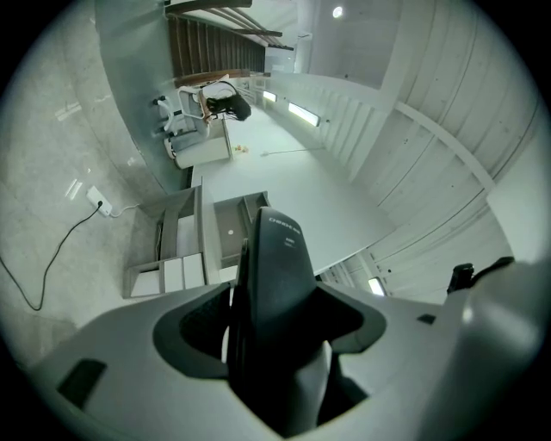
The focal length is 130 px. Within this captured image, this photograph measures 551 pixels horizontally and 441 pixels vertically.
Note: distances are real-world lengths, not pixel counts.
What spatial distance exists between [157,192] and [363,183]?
2592 millimetres

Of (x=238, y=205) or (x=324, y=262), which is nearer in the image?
(x=324, y=262)

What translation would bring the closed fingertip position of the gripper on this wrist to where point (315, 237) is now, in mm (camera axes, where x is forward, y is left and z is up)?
(1188, -408, -124)

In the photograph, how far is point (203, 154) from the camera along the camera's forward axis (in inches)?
57.61

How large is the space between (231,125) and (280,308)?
390.5cm

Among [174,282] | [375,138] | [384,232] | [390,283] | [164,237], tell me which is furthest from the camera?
[390,283]

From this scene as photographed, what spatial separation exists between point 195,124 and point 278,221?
167.6cm

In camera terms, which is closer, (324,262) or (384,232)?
(324,262)

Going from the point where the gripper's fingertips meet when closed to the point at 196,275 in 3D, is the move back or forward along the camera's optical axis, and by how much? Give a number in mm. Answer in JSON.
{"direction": "forward", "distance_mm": 525}

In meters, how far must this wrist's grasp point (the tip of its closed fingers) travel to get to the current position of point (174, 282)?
0.818

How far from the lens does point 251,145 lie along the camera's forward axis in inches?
87.85

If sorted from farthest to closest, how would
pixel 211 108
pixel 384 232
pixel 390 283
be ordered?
pixel 390 283 > pixel 384 232 > pixel 211 108

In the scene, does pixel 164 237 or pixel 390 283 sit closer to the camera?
pixel 164 237

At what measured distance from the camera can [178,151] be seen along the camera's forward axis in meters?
1.258

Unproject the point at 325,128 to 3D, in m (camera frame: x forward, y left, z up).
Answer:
(2.141, -0.991, 1.787)

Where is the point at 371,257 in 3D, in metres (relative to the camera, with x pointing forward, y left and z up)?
(1.905, -1.667, -0.656)

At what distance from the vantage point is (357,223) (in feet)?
4.688

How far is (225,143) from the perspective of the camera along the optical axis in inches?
58.28

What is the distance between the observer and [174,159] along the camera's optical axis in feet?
4.247

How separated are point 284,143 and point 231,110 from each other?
1.480 meters

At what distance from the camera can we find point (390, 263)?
5.130 ft

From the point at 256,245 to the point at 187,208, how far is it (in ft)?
4.394

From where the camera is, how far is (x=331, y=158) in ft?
7.212

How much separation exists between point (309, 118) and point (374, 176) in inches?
60.08

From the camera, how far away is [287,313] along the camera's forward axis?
0.265ft

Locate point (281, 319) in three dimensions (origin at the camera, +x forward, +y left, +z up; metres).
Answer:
(0.077, -0.005, -0.069)

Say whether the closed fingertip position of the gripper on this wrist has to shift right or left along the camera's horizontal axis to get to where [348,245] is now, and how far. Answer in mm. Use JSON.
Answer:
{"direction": "right", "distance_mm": 772}
